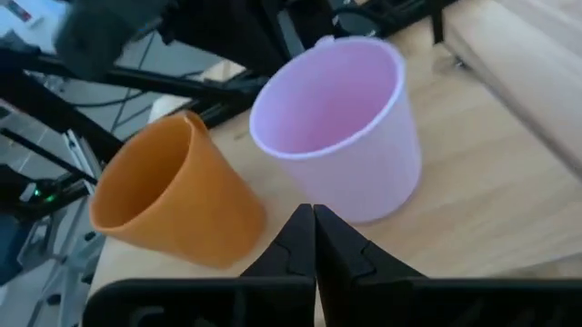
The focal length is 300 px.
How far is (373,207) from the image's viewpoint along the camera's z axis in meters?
0.185

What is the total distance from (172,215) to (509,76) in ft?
0.995

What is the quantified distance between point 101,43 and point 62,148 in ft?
1.240

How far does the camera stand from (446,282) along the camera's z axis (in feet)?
0.118

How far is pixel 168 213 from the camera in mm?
162

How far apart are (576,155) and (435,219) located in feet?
0.399

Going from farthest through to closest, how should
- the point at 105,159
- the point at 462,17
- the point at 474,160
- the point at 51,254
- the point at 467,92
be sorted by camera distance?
the point at 51,254
the point at 105,159
the point at 462,17
the point at 467,92
the point at 474,160

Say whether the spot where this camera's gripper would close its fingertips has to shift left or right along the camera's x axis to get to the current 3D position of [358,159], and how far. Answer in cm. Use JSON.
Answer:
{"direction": "right", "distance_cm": 2.3}

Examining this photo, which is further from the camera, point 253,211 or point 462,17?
point 462,17

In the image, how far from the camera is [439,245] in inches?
6.75

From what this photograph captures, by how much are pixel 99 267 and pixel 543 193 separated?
0.383 metres

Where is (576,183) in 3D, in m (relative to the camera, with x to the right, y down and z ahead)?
(0.155, 0.010, 0.158)

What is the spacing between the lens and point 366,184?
6.38 inches

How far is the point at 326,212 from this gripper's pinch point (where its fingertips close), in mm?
11

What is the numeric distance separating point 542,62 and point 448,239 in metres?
0.207

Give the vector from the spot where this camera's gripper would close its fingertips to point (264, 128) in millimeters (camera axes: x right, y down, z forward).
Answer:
(-24, -39, 59)

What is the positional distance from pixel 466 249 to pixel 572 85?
0.183 metres

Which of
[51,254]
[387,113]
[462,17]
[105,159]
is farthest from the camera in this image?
[51,254]

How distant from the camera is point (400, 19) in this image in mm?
358

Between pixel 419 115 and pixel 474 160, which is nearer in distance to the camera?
pixel 474 160

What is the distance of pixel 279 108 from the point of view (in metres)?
0.182

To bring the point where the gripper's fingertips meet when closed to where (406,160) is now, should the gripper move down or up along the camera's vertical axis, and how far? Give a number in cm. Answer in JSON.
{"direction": "up", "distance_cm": 2.1}

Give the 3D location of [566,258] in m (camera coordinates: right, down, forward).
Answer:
(0.138, 0.046, 0.145)

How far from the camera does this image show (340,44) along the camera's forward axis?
0.175 meters

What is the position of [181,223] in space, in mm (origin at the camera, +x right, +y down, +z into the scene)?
(-61, 34, 169)

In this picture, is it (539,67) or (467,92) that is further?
(539,67)

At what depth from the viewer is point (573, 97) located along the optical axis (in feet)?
0.750
